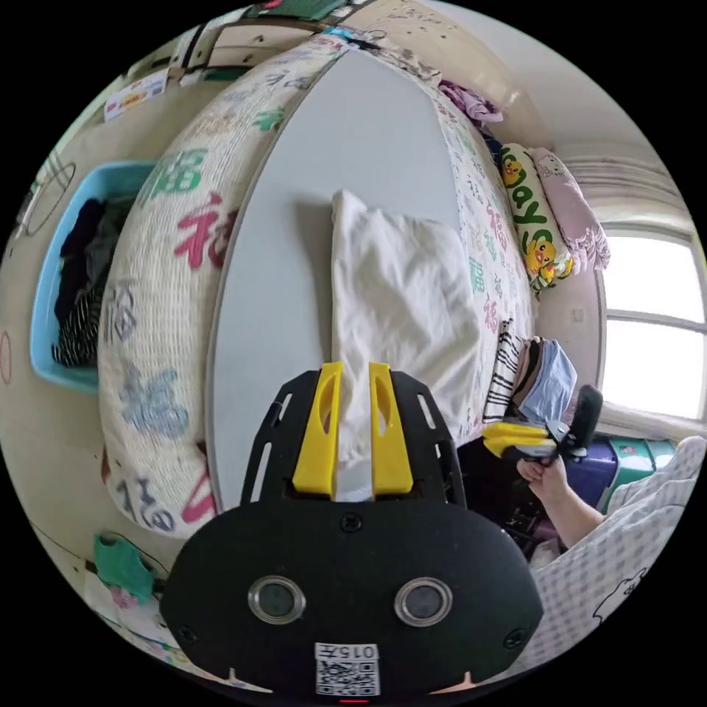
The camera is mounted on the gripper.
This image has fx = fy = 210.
depth of point x=321, y=312
Report lengths in cm. Roughly is fine.
24
How far away from the viewer does point x=322, y=282 sit in cm? Roughly is fine.
24
Which has the lower depth value, point x=384, y=206 or point x=197, y=484?
point x=197, y=484
What's the camera depth reading for point x=342, y=347 in cm? Roughly is fine.
26
Is it more than 41 cm from the camera to point x=238, y=212? True or false?
False.
Is distance camera to point x=402, y=246 smaller than 20 cm? True or false?
False.
